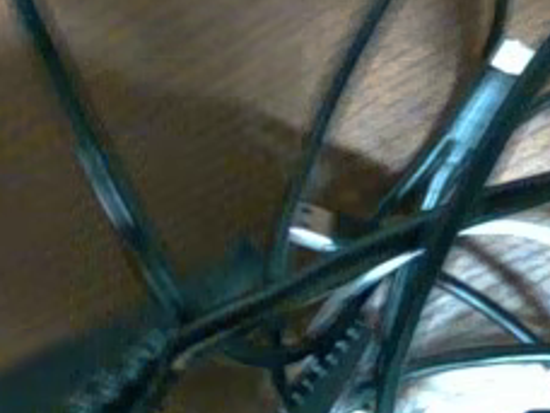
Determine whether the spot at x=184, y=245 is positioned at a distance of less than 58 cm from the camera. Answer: Yes.
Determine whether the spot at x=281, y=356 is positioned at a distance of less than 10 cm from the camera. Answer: No.
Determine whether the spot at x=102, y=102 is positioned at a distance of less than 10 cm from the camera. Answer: No.
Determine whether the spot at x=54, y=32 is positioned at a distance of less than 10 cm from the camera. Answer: No.
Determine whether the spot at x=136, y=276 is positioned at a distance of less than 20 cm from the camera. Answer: No.
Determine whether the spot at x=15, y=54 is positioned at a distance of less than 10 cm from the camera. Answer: No.
